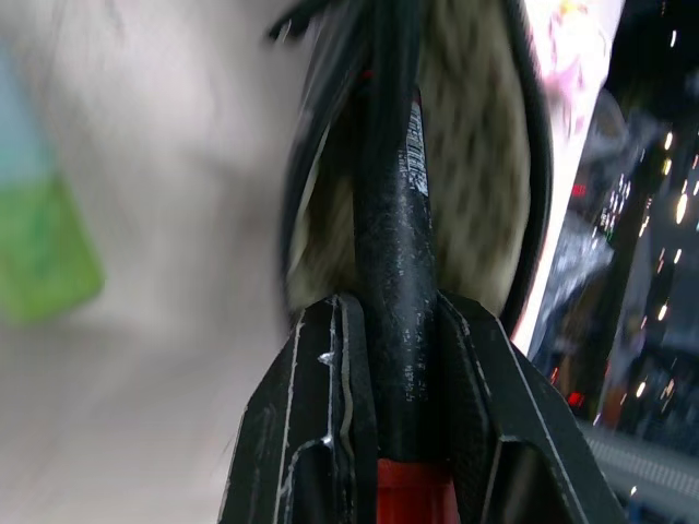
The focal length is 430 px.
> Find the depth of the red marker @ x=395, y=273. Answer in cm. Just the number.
8.9
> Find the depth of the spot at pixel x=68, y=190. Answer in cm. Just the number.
12.5
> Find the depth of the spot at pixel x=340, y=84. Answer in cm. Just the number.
9.8
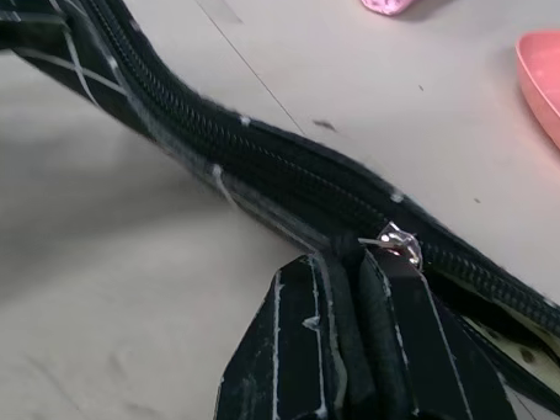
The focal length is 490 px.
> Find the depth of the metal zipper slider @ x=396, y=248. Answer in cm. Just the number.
9.5
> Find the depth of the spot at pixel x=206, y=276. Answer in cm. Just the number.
19.8
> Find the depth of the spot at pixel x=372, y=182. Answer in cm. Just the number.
10.3
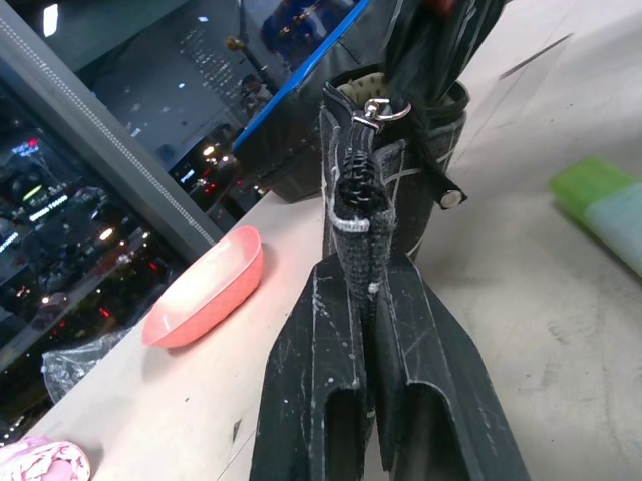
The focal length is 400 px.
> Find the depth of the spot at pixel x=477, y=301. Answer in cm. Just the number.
18.2
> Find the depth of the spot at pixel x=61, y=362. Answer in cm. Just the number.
76.0
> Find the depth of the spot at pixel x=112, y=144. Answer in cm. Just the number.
74.8
